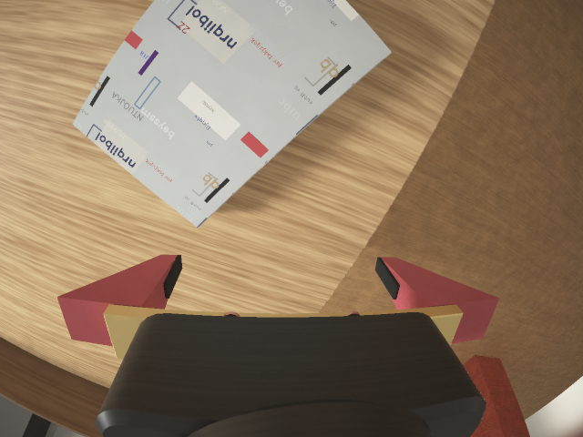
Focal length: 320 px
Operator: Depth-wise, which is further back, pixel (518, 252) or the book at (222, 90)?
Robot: Pixel (518, 252)
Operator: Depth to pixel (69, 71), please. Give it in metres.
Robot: 0.21 metres
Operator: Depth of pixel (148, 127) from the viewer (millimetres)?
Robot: 217 millimetres
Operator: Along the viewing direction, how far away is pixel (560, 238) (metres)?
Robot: 1.34 metres
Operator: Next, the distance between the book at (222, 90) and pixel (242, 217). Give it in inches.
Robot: 5 inches
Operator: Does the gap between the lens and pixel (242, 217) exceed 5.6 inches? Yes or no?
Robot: Yes
